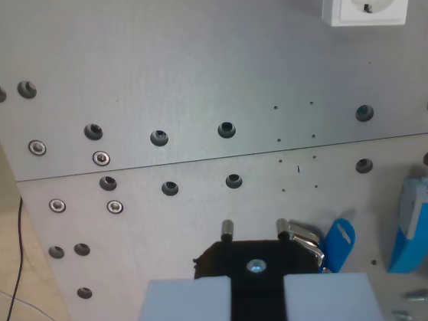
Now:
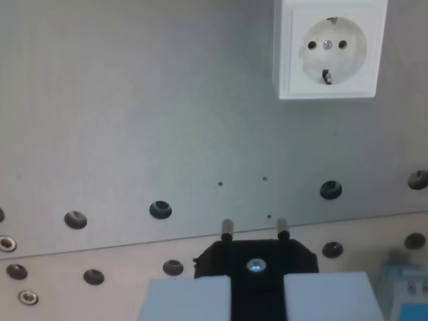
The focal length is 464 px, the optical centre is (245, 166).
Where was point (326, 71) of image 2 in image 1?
[367, 5]
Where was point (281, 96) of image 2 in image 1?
[333, 24]
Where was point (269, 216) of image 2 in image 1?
[313, 136]
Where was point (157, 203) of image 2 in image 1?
[223, 124]
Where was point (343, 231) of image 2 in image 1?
[373, 149]
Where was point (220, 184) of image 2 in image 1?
[275, 107]
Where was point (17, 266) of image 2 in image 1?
[108, 179]
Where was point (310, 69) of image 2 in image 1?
[355, 3]
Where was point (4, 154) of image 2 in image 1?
[108, 81]
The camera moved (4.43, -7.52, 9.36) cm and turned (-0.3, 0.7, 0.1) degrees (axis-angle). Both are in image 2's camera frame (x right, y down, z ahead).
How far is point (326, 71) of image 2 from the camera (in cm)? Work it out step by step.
Same point in image 1: (367, 5)
Lens distortion: small
Corrected for the turn = (367, 5) rotated by (0.3, -0.7, -0.1) degrees = (361, 3)
Disparity in y = 3 - 71 = -68 px
Pixels from centre = 3 - 166 = -163 px
Depth = (focal length * move down - pixels from centre * move ahead) / disparity = (464 * (-7.52) - (-163) * 9.36) / (-68) = (-3489.28 - (-1525.68)) / (-68) = -1963.6 / (-68) = 28.9 cm
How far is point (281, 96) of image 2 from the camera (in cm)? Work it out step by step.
Same point in image 1: (333, 24)
Lens distortion: small
Corrected for the turn = (333, 24) rotated by (0.3, -0.7, -0.1) degrees = (327, 22)
Disparity in y = 22 - 96 = -74 px
Pixels from centre = 22 - 166 = -144 px
Depth = (focal length * move down - pixels from centre * move ahead) / disparity = (464 * (-7.52) - (-144) * 9.36) / (-74) = (-3489.28 - (-1347.84)) / (-74) = -2141.44 / (-74) = 28.9 cm
